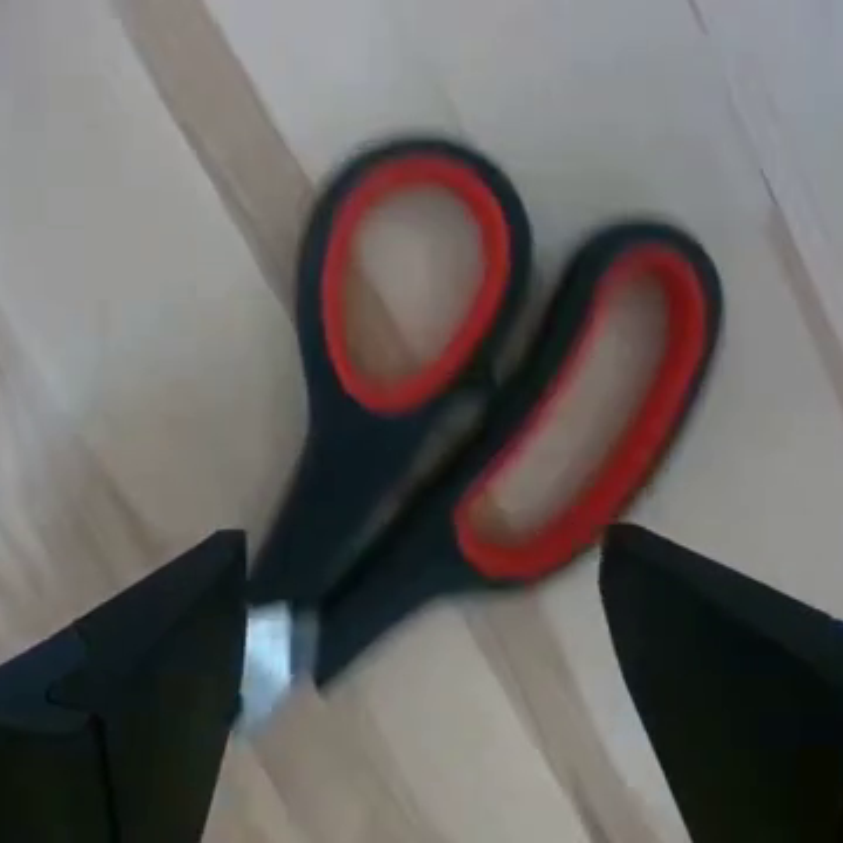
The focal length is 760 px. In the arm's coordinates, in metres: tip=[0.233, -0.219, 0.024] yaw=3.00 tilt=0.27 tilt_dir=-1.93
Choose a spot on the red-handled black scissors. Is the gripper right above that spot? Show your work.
Red-handled black scissors: pixel (476, 401)
Going straight down, the gripper lands at: (397, 515)
Offset right in the image ≈ 0.015 m
Offset up in the image ≈ 0.021 m
Image right, in the arm's axes = (cos(yaw), sin(yaw)) = (cos(3.00), sin(3.00)) = (-0.990, 0.141)
Image up, in the arm's axes = (-sin(yaw), cos(yaw)) = (-0.141, -0.990)
Move = offset right · image right + offset up · image up = 0.015 · (-0.990, 0.141) + 0.021 · (-0.141, -0.990) = (-0.018, -0.019) m
Goal = tip + move = (0.233, -0.219) + (-0.018, -0.019) = (0.215, -0.238) m
Distance to move = √((-0.018)² + (-0.019)²) = 0.026 m
Lined up (within 0.02 m)? 0.026 ≥ 0.02, so no
